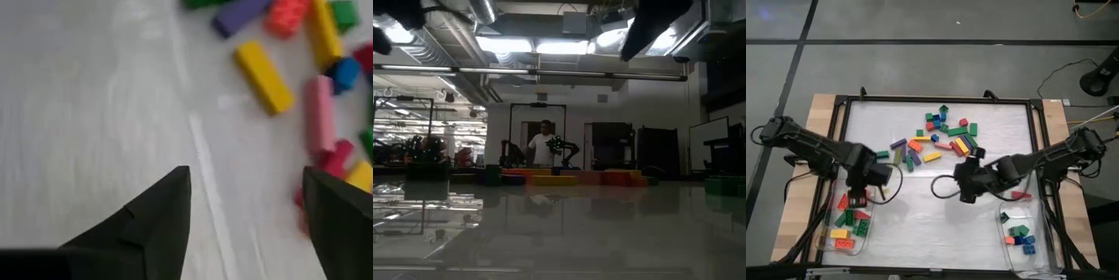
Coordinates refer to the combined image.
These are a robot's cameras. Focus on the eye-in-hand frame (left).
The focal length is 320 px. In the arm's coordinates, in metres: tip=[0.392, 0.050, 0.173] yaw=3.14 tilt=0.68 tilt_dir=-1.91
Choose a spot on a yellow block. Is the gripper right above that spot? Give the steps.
Yellow block: pixel (263, 75)
Where the gripper would land: (173, 204)
Error right in the picture ~ 0.081 m
Error up in the picture ~ 0.121 m
Picture right, in the arm's axes = (cos(yaw), sin(yaw)) = (cos(3.14), sin(3.14)) = (-1.000, 0.002)
Picture up, in the arm's axes = (-sin(yaw), cos(yaw)) = (-0.002, -1.000)
Move = error right * picture right + error up * picture up = 0.081 * (-1.000, 0.002) + 0.121 * (-0.002, -1.000) = (-0.081, -0.121) m
Goal = tip + move = (0.392, 0.050) + (-0.081, -0.121) = (0.311, -0.071) m
Length of the move = sqrt((-0.081)**2 + (-0.121)**2) = 0.146 m
Lined up (within 0.02 m)? 0.146 >= 0.02, so no
